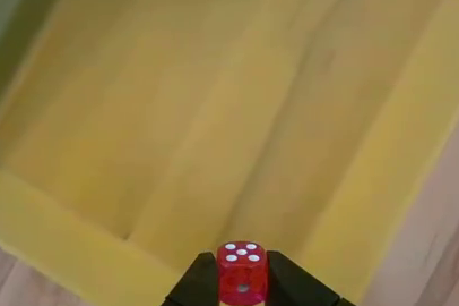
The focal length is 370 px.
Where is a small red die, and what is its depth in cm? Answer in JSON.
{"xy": [241, 254], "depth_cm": 9.9}
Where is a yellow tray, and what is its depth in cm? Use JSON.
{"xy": [130, 129], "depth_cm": 18.2}
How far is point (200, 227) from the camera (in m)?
0.177
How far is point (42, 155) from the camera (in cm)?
18.4
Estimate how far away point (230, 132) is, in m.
0.178
